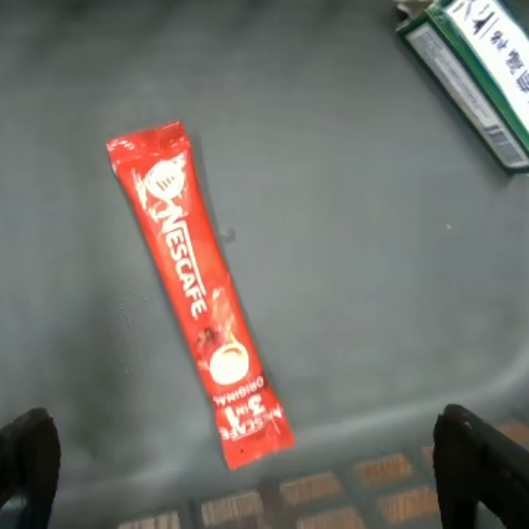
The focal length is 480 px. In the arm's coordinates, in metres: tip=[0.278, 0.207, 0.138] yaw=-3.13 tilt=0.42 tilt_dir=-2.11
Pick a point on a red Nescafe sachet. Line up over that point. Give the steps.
Red Nescafe sachet: pixel (202, 294)
Going straight down, the gripper lands at: (185, 314)
Error right in the image ~ 0.007 m
Error up in the image ~ 0.009 m
Image right, in the arm's axes = (cos(yaw), sin(yaw)) = (cos(-3.13), sin(-3.13)) = (-1.000, -0.012)
Image up, in the arm's axes = (-sin(yaw), cos(yaw)) = (0.012, -1.000)
Move = error right * image right + error up * image up = 0.007 * (-1.000, -0.012) + 0.009 * (0.012, -1.000) = (-0.007, -0.009) m
Goal = tip + move = (0.278, 0.207) + (-0.007, -0.009) = (0.271, 0.198) m
Length of the move = sqrt((-0.007)**2 + (-0.009)**2) = 0.011 m
Lined up already (within 0.02 m)? 0.011 < 0.02, so yes
